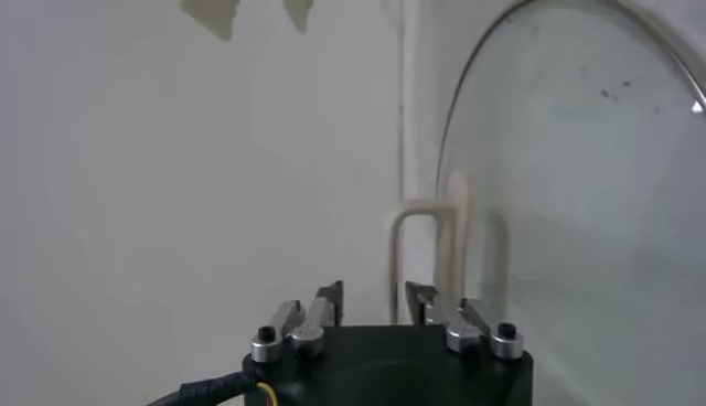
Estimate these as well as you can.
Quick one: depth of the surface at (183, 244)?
60.3cm
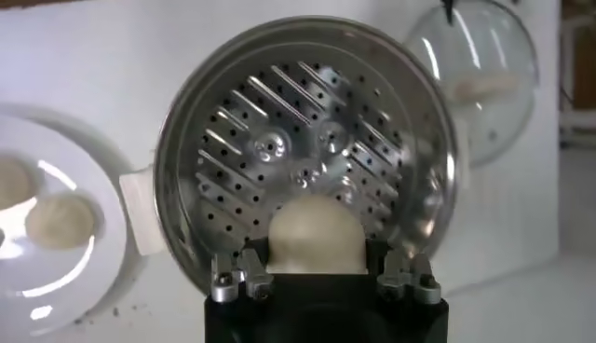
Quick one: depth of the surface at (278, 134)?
34.1cm
